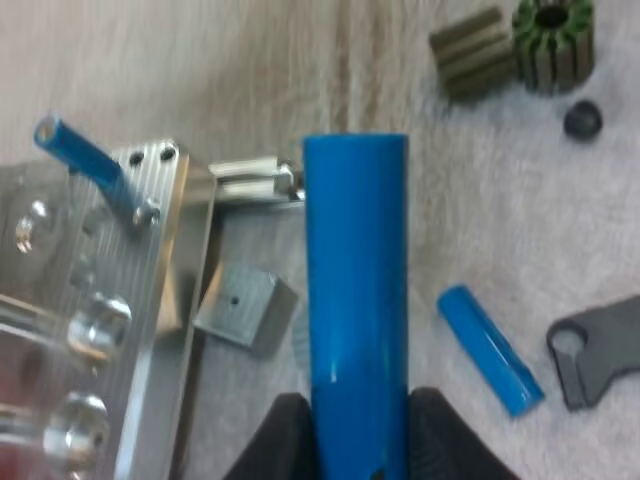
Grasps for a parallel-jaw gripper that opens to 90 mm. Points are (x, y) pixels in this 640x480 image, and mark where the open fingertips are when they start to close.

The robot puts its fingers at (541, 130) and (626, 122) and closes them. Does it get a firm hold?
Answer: Yes

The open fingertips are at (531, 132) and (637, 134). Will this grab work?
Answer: Yes

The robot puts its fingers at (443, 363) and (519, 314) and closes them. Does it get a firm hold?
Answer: Yes

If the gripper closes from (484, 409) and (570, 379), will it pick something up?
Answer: No

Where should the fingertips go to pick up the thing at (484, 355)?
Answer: [[453, 373], [525, 326]]

